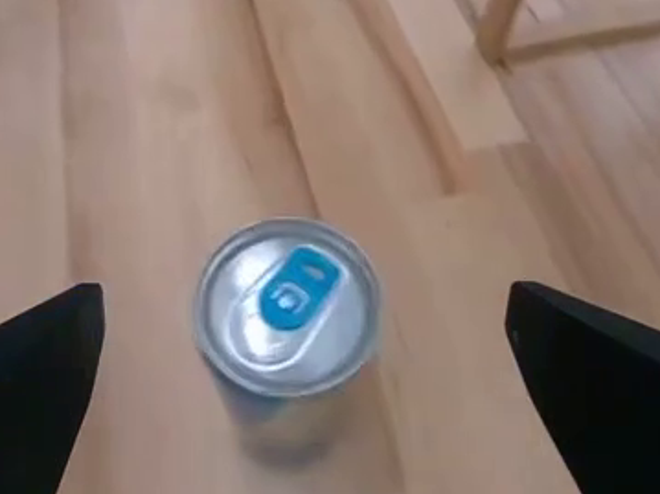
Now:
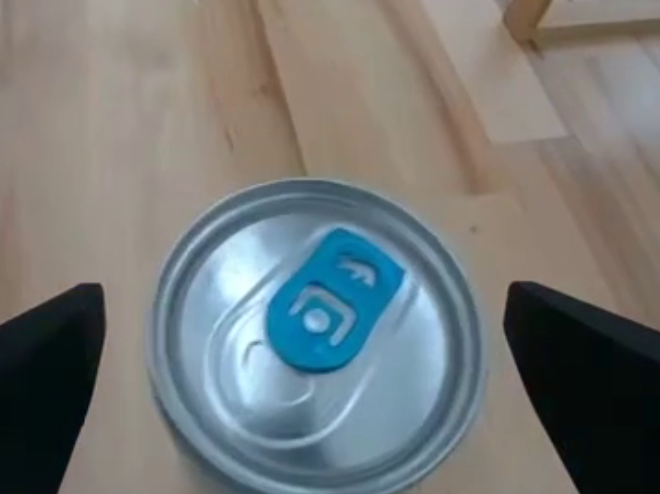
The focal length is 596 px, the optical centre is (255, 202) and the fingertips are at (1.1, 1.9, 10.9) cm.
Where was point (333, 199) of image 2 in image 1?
[300, 229]
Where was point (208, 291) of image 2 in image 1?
[227, 286]
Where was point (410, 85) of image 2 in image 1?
[395, 106]
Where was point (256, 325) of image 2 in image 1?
[253, 305]
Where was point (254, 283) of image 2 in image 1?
[252, 281]
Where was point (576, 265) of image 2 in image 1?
[532, 248]
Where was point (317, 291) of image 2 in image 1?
[288, 284]
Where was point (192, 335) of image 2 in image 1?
[217, 310]
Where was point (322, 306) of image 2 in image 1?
[291, 293]
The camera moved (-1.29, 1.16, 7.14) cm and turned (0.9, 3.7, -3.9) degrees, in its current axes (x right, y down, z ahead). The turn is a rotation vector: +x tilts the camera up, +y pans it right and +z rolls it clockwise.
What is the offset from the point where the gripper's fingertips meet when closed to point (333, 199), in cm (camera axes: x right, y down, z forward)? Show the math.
Same point in image 1: (300, 229)
Lens distortion: small
Corrected for the turn = (300, 229) rotated by (-0.9, -3.7, 3.9) degrees = (259, 240)
Disparity in x = 259 - 333 = -74 px
Pixels from centre = 259 - 255 = 4 px
Depth = (focal length · move right - pixels from centre · move ahead) / disparity = (596 · (-1.29) - 4 · 7.14) / (-74) = (-768.84 - 28.56) / (-74) = -797.4 / (-74) = 10.8 cm
Right of the camera = (x - centre x) · depth / focal length = (333 - 255) · 10.8 / 596 = 1.4 cm
Down from the camera = (y - centre y) · depth / focal length = (199 - 202) · 10.8 / 596 = -0.1 cm
From the fingertips = (right, down, depth) - fingertips = (1.4, -0.1, 10.8) - (1.1, 1.9, 10.9) = (0.3, -2.0, -0.1) cm
Between the fingers? no
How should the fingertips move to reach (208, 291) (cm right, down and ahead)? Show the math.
Same point in image 1: (227, 286)
Lens distortion: small
Corrected for the turn = (227, 286) rotated by (-0.9, -3.7, 3.9) degrees = (182, 293)
Disparity in x = 182 - 208 = -26 px
Pixels from centre = 182 - 255 = -73 px
Depth = (focal length · move right - pixels from centre · move ahead) / disparity = (596 · (-1.29) - (-73) · 7.14) / (-26) = (-768.84 - (-521.22)) / (-26) = -247.62 / (-26) = 9.5 cm
Right of the camera = (x - centre x) · depth / focal length = (208 - 255) · 9.5 / 596 = -0.7 cm
Down from the camera = (y - centre y) · depth / focal length = (291 - 202) · 9.5 / 596 = 1.4 cm
From the fingertips = (right, down, depth) - fingertips = (-0.7, 1.4, 9.5) - (1.1, 1.9, 10.9) = (-1.8, -0.5, -1.4) cm
Between the fingers? yes
